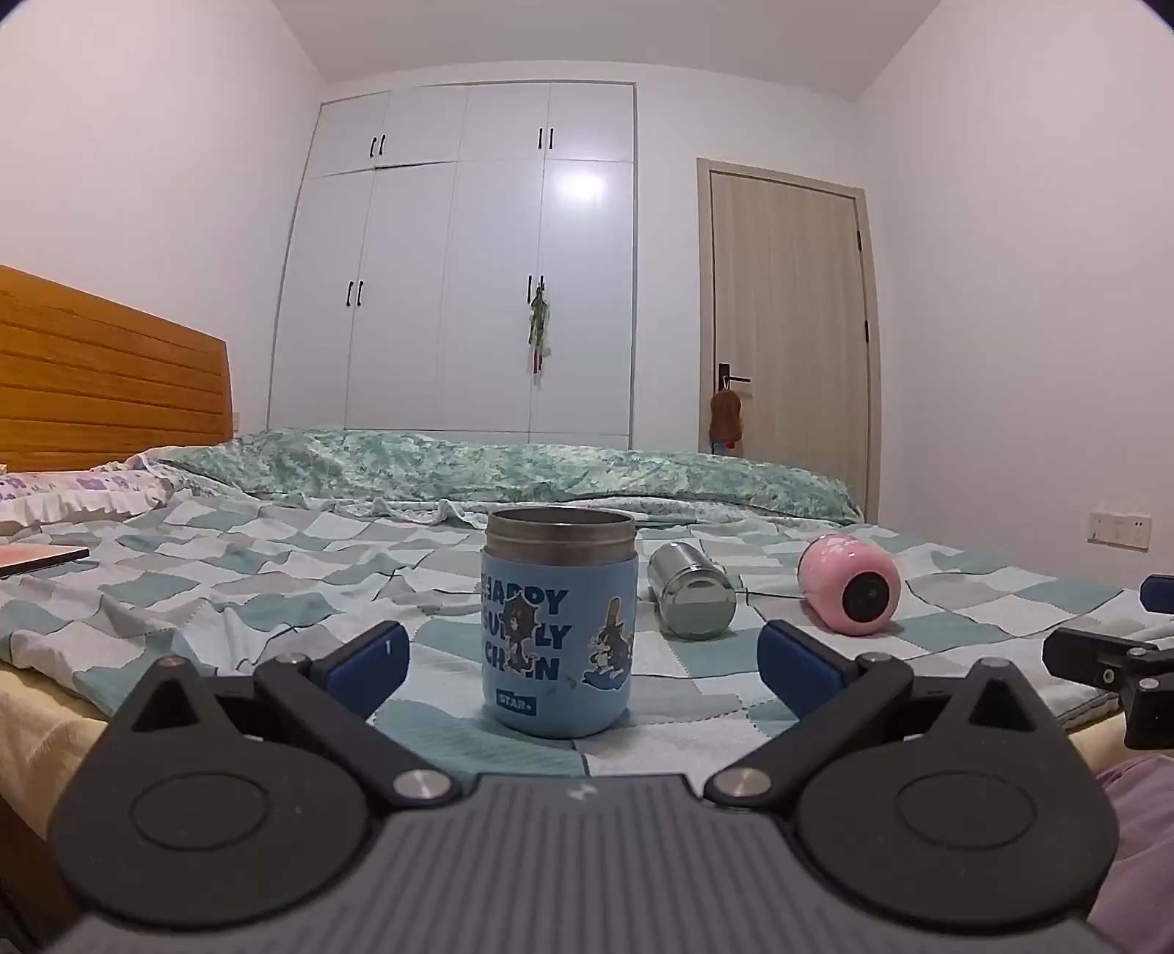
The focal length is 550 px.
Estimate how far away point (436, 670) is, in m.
0.332
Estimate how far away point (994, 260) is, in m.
1.505
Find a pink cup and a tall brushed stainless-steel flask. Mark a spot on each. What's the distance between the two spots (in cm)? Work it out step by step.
Pink cup: pixel (850, 581), depth: about 42.8 cm
Tall brushed stainless-steel flask: pixel (695, 597), depth: about 44.1 cm
Difference across the image: about 13.7 cm
Depth difference = 44.1 - 42.8 = 1.3 cm
Straight-line distance = sqrt(difference across the image^2 + depth difference^2) = sqrt(13.7^2 + 1.3^2) = 13.8 cm
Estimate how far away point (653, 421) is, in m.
2.366
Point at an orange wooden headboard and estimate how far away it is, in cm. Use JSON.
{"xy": [152, 365], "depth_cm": 137.2}
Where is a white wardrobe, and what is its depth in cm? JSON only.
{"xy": [442, 200], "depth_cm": 229.9}
